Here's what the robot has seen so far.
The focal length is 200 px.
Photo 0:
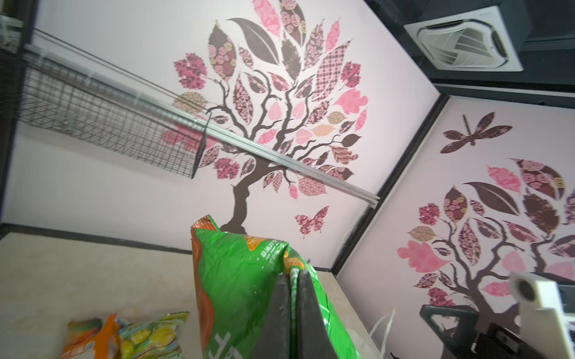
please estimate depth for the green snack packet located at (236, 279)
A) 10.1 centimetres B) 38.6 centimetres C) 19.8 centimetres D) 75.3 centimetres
A
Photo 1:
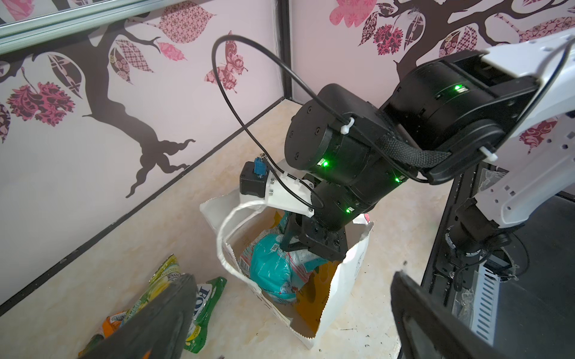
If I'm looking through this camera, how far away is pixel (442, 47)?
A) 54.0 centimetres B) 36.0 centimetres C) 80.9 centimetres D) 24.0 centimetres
A
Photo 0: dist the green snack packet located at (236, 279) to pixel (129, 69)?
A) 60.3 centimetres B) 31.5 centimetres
A
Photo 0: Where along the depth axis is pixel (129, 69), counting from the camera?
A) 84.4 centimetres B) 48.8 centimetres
B
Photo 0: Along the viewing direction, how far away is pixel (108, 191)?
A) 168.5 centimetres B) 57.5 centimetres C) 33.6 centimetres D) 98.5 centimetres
B
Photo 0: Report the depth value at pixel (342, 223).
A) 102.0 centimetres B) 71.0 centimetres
A
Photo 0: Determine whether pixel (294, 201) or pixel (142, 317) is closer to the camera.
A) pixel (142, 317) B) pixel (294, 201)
A
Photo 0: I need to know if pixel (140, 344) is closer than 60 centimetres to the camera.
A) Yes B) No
A
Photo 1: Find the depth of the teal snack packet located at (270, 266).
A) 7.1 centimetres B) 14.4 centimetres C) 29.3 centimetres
C
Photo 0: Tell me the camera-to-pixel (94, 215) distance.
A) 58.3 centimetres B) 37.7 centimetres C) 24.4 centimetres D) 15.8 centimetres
A
